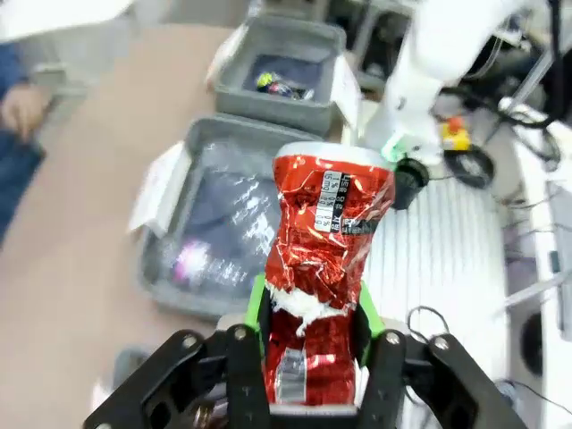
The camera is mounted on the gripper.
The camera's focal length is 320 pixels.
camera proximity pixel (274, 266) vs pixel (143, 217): pixel (274, 266)
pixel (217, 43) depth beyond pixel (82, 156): 7.5 inches
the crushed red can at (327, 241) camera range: 4.5 inches
